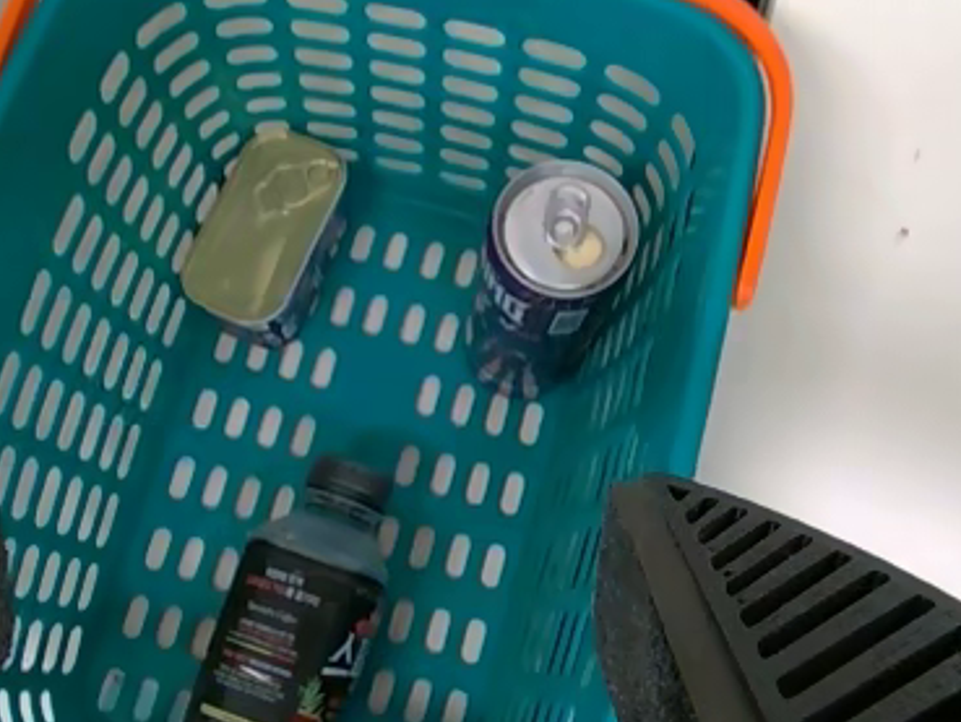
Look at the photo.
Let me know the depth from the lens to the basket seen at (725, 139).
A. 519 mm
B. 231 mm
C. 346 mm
C
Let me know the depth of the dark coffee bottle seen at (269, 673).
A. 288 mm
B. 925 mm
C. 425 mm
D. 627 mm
C
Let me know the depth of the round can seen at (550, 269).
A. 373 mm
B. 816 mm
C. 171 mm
A
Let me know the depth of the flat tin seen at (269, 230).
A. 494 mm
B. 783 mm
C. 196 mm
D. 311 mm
A
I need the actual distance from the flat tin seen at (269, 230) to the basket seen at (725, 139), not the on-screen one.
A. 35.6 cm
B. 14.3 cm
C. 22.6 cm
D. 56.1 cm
C
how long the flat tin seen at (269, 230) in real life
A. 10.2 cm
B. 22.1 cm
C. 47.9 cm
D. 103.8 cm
A
